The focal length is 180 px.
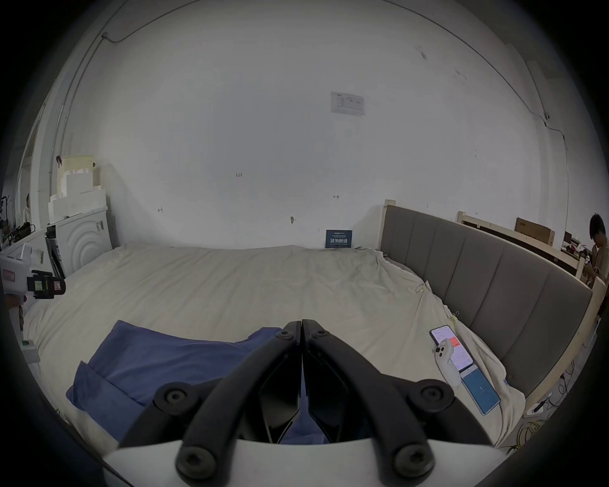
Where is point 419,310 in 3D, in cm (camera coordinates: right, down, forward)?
(38.1, 22.2, 49.7)

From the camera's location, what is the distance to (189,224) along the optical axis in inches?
42.70

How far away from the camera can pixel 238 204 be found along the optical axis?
3.529 feet

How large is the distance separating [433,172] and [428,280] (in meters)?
0.96

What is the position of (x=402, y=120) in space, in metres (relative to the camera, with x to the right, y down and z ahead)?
(0.689, -0.872, 0.953)

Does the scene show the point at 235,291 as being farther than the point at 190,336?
Yes

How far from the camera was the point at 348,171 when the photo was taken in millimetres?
1059

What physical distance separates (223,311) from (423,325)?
2.065 feet

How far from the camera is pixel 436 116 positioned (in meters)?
0.93

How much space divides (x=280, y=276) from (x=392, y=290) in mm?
468

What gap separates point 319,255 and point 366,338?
0.63 meters

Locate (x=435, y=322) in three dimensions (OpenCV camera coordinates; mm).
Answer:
(413, 250, 438)

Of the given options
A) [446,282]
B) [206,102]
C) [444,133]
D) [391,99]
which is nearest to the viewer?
[446,282]

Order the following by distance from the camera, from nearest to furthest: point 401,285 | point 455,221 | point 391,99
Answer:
point 401,285, point 391,99, point 455,221

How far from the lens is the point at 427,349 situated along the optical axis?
1.177 feet

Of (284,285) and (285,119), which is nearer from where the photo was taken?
(284,285)

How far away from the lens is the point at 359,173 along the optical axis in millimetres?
1067

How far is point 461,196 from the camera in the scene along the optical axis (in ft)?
3.75

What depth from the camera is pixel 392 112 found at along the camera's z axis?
3.066ft

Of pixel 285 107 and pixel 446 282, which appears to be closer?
pixel 446 282

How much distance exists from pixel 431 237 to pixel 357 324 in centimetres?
46.9

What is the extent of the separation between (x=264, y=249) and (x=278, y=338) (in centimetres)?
103.1

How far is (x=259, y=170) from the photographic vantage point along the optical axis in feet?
3.36
